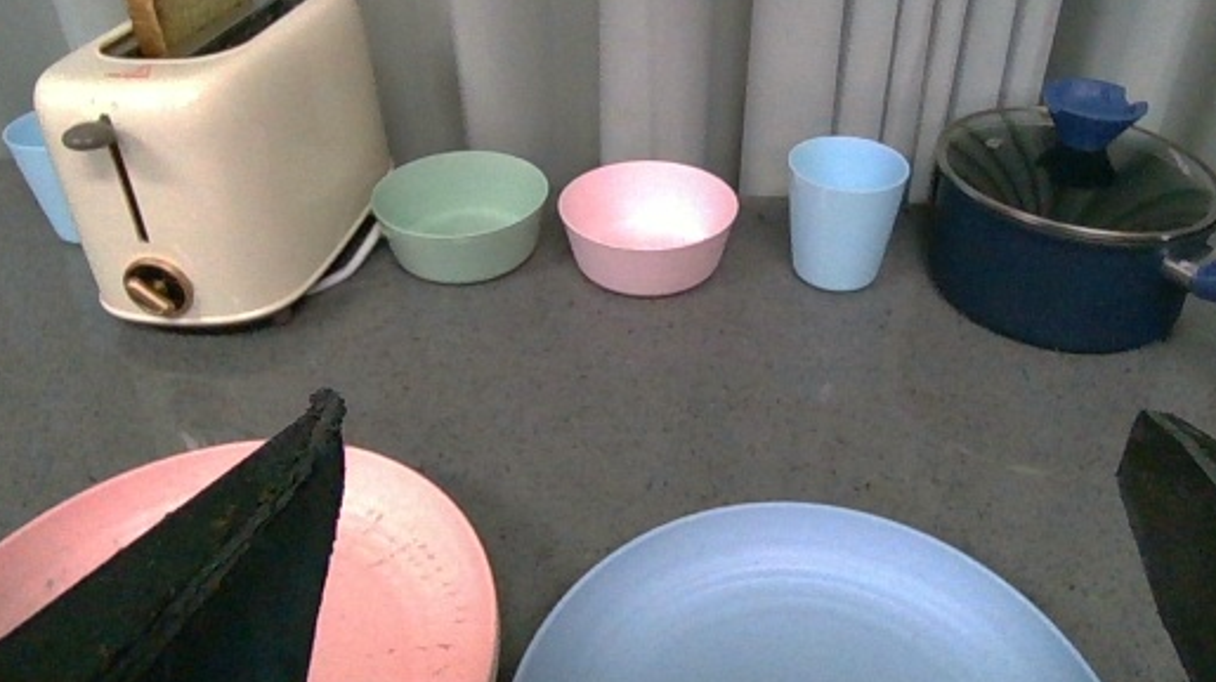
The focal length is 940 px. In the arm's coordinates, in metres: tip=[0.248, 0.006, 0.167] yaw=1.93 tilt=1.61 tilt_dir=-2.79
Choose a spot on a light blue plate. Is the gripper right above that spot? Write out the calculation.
Light blue plate: pixel (766, 640)
Going straight down, the gripper lands: below the picture
Offset right in the picture ~ 0.034 m
Offset up in the picture ~ 0.186 m
Picture right, in the arm's axes = (cos(yaw), sin(yaw)) = (cos(1.93), sin(1.93)) = (-0.352, 0.936)
Picture up, in the arm's axes = (-sin(yaw), cos(yaw)) = (-0.936, -0.352)
Move = offset right * picture right + offset up * picture up = 0.034 * (-0.352, 0.936) + 0.186 * (-0.936, -0.352) = (-0.186, -0.034) m
Target = tip + move = (0.248, 0.006) + (-0.186, -0.034) = (0.062, -0.028) m
Length of the move = sqrt((-0.186)**2 + (-0.034)**2) = 0.189 m
Lined up (within 0.02 m)? 0.189 >= 0.02, so no
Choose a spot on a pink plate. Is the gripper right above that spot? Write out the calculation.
Pink plate: pixel (407, 626)
Going straight down, the gripper lands: below the picture
Offset right in the picture ~ -0.115 m
Offset up in the picture ~ 0.187 m
Picture right, in the arm's axes = (cos(yaw), sin(yaw)) = (cos(1.93), sin(1.93)) = (-0.352, 0.936)
Picture up, in the arm's axes = (-sin(yaw), cos(yaw)) = (-0.936, -0.352)
Move = offset right * picture right + offset up * picture up = -0.115 * (-0.352, 0.936) + 0.187 * (-0.936, -0.352) = (-0.135, -0.173) m
Target = tip + move = (0.248, 0.006) + (-0.135, -0.173) = (0.113, -0.167) m
Length of the move = sqrt((-0.135)**2 + (-0.173)**2) = 0.219 m
Lined up (within 0.02 m)? 0.219 >= 0.02, so no
